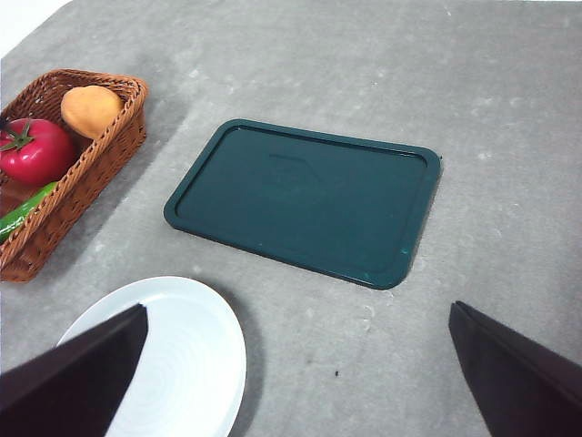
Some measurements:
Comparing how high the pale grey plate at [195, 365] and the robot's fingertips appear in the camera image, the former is lower.
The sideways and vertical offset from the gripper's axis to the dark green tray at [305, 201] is 7 millimeters to the right and 65 millimeters down.
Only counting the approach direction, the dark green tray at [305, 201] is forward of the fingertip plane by 293 millimeters.
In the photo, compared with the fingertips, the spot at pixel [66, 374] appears lower.
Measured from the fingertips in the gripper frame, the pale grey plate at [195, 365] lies 86 millimeters to the left, 167 millimeters down and 171 millimeters forward.
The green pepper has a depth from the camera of 440 millimeters.
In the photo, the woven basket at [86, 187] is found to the left of the gripper.
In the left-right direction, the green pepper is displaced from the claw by 290 millimeters to the left.
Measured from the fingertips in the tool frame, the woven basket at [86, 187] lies 236 millimeters to the left, 63 millimeters down and 338 millimeters forward.
